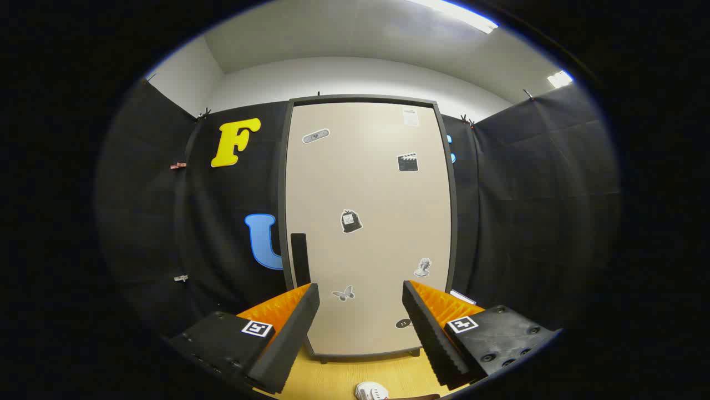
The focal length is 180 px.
* **the dark vertical handle located at (298, 258) depth (from camera):** 34 cm
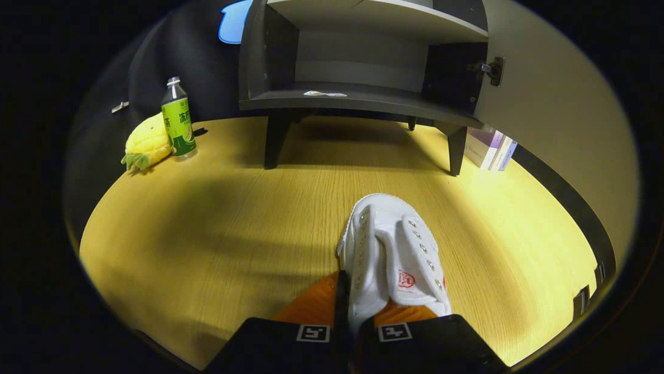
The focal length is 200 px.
* **the grey shoe cabinet located at (363, 96) depth (from camera):** 24 cm
